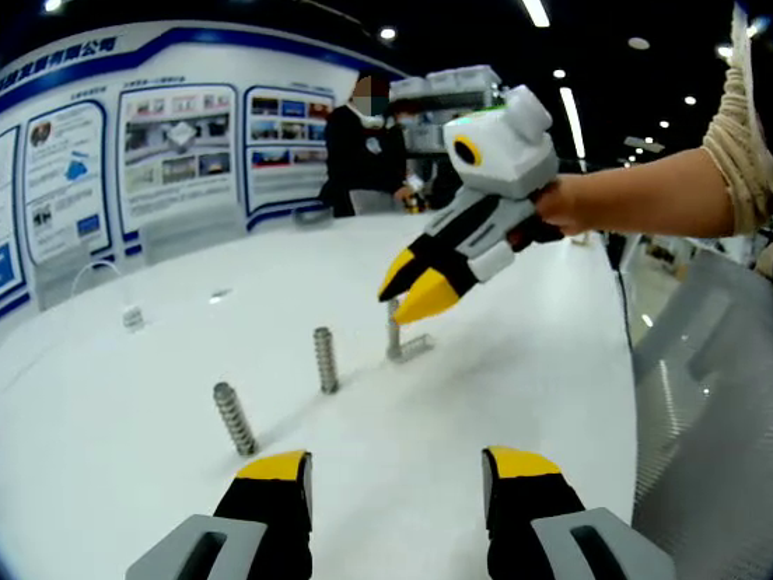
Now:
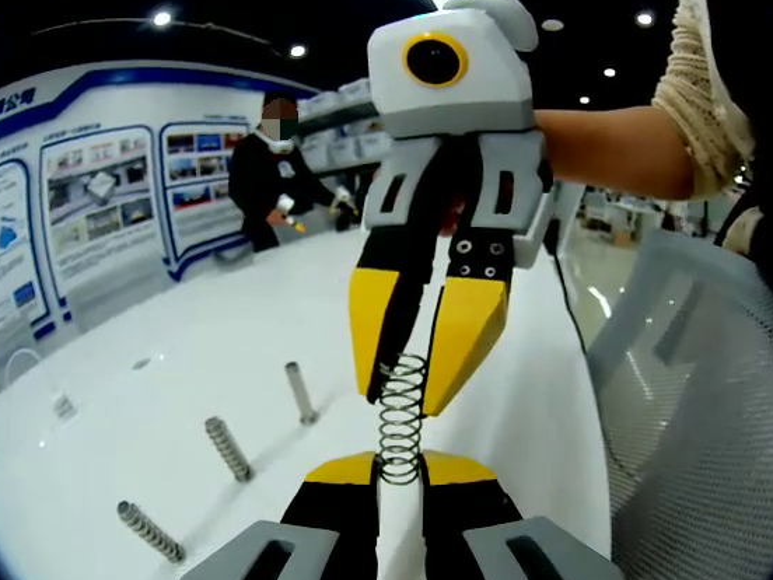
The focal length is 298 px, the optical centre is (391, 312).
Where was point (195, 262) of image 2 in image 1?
[268, 219]
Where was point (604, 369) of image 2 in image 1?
[641, 369]
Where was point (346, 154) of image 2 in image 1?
[428, 140]
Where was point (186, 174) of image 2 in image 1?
[268, 136]
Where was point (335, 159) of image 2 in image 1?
[416, 143]
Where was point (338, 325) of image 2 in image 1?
hidden
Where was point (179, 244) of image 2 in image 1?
[253, 200]
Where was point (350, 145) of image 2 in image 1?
[433, 131]
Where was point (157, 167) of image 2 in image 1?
[239, 125]
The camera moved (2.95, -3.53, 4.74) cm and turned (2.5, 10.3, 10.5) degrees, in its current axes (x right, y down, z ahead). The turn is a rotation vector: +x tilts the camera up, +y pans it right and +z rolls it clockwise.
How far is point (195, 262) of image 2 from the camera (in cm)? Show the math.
Match in image 1: (268, 219)
Lens distortion: too large to triangulate
Depth by eye: about 192.2 cm
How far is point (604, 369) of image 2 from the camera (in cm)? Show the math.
Match in image 1: (641, 369)
Lens distortion: too large to triangulate
Depth by eye: about 25.6 cm
